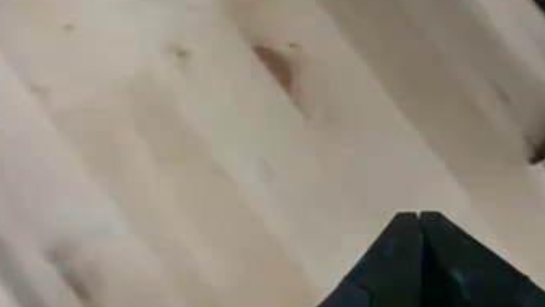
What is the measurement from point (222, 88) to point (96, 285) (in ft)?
0.31

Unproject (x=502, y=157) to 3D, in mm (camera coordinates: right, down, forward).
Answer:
(120, 2, 260)

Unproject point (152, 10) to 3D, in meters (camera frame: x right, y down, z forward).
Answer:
(-0.052, -0.064, 0.245)

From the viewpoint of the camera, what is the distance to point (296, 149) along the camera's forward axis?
240 mm

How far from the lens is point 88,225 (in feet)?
0.71

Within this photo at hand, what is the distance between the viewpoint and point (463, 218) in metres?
0.25

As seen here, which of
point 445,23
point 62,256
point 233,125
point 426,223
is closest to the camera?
point 426,223

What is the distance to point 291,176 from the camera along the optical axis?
0.774 feet

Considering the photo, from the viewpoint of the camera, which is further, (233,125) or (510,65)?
(510,65)

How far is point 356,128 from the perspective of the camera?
0.25 metres

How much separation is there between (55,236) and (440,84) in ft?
0.61

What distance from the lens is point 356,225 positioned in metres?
0.23

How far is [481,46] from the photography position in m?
0.28

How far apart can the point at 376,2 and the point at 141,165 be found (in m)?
0.14

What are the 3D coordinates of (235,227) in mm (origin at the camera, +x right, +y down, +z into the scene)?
(-14, 30, 225)

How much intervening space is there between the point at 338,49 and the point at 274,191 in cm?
8.0

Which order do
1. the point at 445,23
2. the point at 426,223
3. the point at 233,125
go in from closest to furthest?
the point at 426,223 → the point at 233,125 → the point at 445,23

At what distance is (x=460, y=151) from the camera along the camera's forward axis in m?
0.26

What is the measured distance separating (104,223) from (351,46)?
138 millimetres

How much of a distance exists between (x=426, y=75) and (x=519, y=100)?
5.9 cm

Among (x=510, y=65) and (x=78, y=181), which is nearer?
(x=78, y=181)

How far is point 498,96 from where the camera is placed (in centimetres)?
27.1

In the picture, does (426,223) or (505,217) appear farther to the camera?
(505,217)
